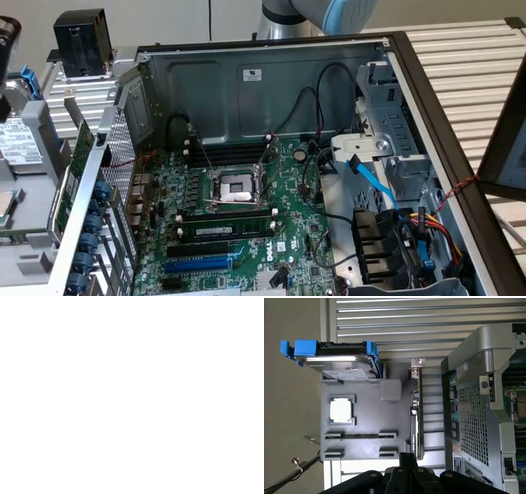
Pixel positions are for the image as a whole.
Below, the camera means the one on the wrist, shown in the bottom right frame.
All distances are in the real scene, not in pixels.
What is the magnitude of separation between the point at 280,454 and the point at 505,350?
154.5 cm

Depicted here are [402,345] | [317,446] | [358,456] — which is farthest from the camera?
[317,446]

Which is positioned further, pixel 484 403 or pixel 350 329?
pixel 350 329

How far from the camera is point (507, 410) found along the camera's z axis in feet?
1.10

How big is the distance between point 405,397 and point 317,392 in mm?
1114

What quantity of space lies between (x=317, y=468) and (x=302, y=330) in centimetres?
106.1

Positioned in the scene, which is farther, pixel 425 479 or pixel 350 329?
pixel 350 329

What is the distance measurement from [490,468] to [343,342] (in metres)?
0.35

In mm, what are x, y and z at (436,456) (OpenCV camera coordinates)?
(90, 127, 346)

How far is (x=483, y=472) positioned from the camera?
0.22 meters

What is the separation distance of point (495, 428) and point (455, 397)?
12.8cm

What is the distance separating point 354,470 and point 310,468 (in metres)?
1.12

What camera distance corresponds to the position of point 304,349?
0.629ft

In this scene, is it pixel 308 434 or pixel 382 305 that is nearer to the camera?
pixel 382 305

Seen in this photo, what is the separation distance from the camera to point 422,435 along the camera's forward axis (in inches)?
13.57

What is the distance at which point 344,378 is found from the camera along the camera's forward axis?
31.0 cm

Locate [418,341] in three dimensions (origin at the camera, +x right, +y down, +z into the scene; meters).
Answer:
(0.054, -0.127, 0.361)

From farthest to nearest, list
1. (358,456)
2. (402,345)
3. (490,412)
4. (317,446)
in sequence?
(317,446)
(402,345)
(358,456)
(490,412)

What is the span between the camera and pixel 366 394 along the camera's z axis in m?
0.34

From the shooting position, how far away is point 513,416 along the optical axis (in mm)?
332

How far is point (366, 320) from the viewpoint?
362 millimetres

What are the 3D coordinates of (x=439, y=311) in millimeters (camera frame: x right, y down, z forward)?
(102, -201, 367)

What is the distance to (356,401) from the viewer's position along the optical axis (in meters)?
0.34
